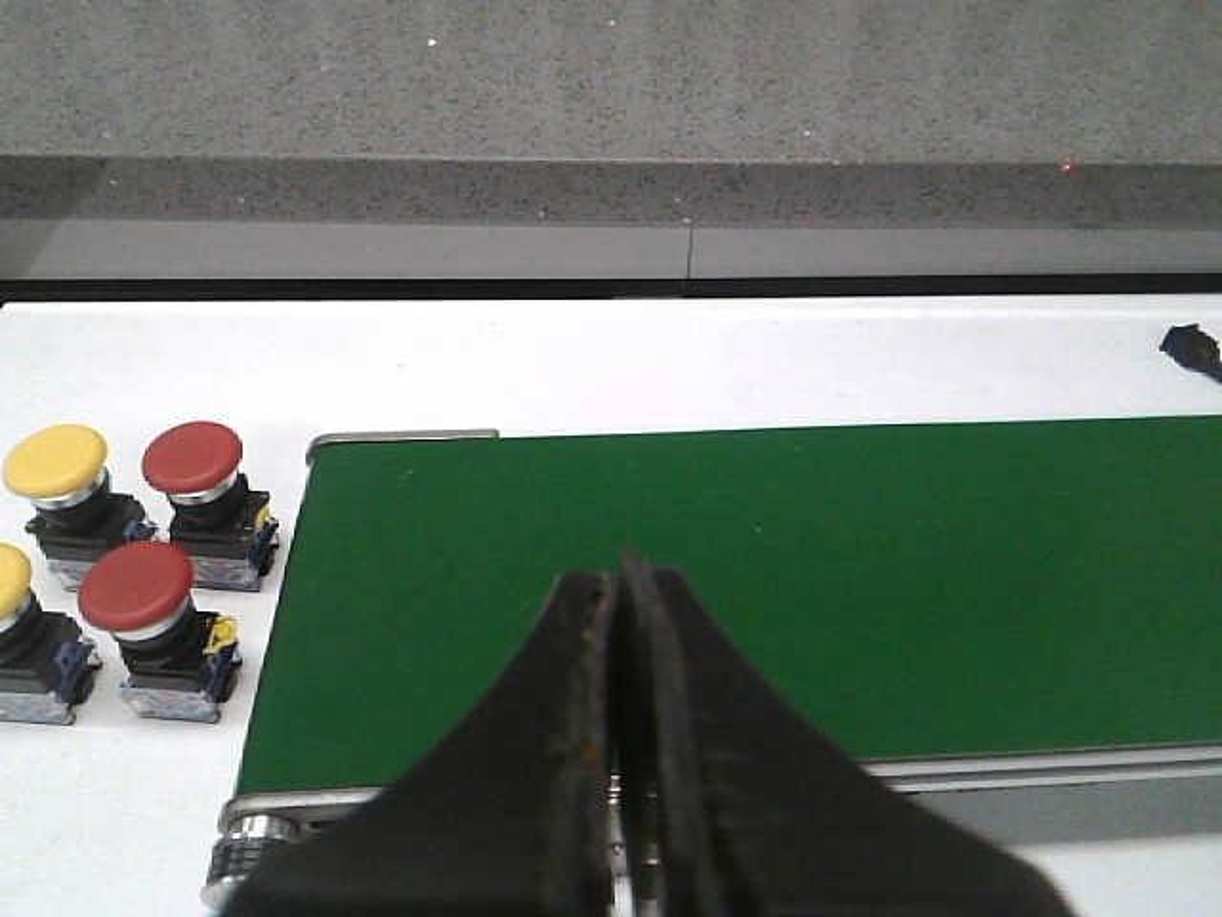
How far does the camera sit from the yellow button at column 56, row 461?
roughly 14.7 inches
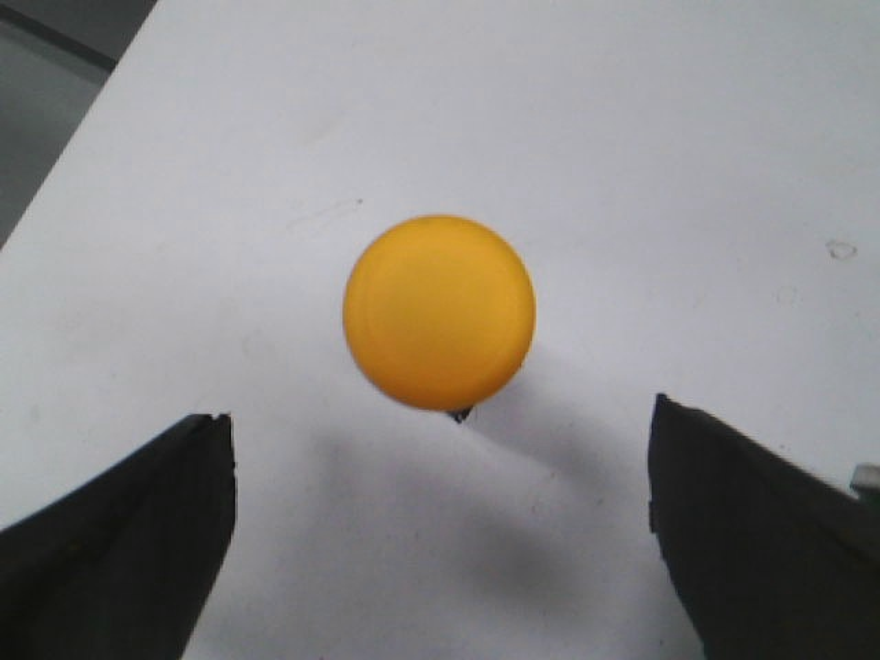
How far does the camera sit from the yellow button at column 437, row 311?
roughly 5.2 inches
